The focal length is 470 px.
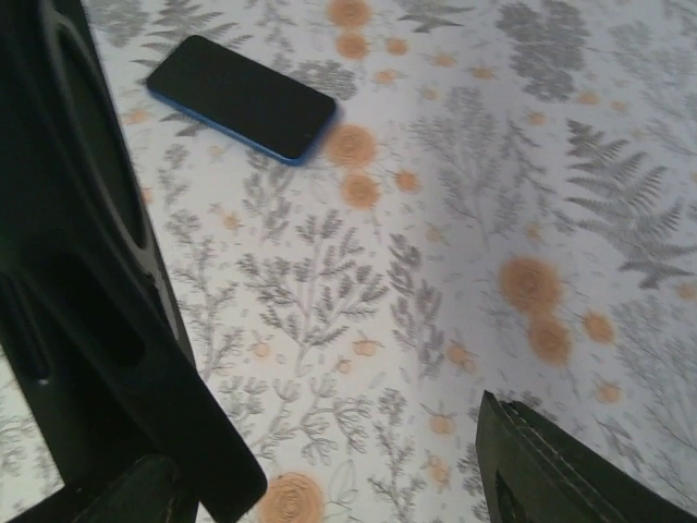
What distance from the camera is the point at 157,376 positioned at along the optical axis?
7.2 centimetres

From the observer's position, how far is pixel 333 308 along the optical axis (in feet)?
1.05

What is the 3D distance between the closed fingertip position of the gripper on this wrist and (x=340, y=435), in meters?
0.21

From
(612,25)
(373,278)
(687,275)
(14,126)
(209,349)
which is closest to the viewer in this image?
(14,126)

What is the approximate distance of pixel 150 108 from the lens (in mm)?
367

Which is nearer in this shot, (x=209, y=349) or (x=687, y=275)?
(x=209, y=349)

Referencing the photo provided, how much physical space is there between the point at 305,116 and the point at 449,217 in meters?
0.14

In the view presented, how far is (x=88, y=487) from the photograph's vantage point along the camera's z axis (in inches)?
2.42

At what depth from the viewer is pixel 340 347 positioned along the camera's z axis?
1.020 feet

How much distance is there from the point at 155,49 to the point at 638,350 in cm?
44.3

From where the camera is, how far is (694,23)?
0.46 metres

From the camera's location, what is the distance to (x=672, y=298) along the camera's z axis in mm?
348

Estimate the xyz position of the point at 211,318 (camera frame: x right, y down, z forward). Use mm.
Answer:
(-91, 38, 310)

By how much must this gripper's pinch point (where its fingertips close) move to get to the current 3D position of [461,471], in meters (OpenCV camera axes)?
(0.070, 0.095, 0.194)

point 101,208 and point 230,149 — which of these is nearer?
point 101,208

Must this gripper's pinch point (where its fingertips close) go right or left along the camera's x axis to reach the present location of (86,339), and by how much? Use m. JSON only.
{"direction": "left", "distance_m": 0.039}

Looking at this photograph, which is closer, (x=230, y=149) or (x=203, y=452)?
(x=203, y=452)

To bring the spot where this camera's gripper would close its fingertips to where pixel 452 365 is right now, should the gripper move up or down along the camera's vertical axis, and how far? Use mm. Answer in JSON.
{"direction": "down", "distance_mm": 35}

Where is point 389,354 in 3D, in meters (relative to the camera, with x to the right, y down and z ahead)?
(0.027, 0.062, 0.312)

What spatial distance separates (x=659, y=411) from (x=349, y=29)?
0.39m

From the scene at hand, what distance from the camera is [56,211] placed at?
0.06 m

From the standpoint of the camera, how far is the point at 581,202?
0.37 meters

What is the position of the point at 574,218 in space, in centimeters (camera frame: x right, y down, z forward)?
(17.6, -3.3, 36.6)

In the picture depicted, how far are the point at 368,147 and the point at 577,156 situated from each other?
17.4cm

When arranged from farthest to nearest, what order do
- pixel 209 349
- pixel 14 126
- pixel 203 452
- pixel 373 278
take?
pixel 373 278 → pixel 209 349 → pixel 203 452 → pixel 14 126

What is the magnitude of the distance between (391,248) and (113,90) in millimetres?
255

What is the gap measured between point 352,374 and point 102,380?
0.24 m
